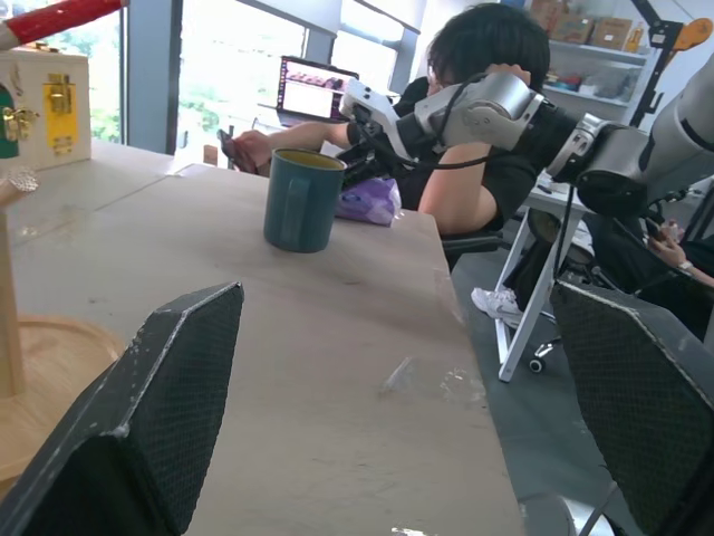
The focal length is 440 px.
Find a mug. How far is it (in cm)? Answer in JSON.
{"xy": [301, 199], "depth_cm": 42.8}
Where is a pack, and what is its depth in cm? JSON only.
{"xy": [375, 201], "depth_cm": 58.9}
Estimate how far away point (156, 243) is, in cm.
41.2
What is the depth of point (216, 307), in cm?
8.4
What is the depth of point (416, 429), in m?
0.266
